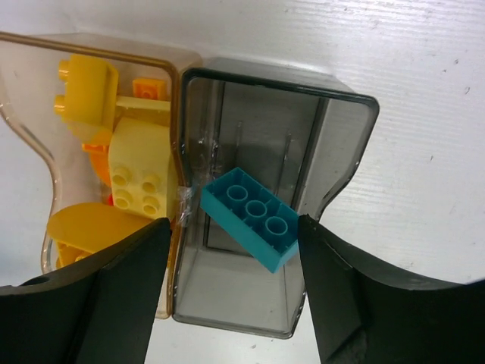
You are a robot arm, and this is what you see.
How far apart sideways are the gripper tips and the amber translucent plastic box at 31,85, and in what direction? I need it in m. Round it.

0.13m left

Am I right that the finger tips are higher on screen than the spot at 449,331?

yes

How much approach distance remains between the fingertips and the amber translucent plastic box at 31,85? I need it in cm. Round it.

roughly 9cm

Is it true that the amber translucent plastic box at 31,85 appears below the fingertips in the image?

no

